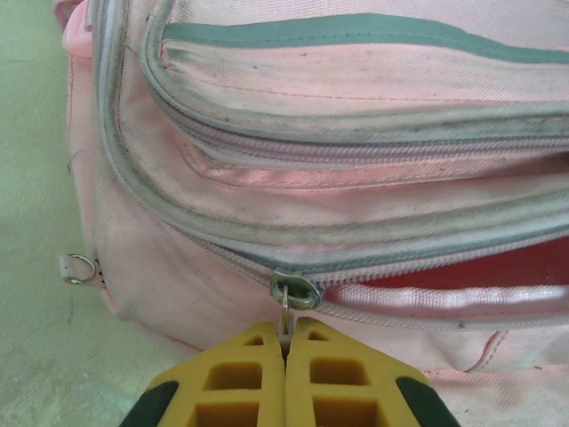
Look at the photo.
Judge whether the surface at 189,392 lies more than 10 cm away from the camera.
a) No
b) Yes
a) No
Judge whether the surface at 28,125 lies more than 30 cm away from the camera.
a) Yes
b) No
b) No
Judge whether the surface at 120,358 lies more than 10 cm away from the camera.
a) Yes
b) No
a) Yes
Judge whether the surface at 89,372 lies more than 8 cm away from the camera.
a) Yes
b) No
a) Yes
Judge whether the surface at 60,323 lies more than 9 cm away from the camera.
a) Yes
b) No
a) Yes
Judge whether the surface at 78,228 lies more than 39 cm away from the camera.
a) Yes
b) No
b) No
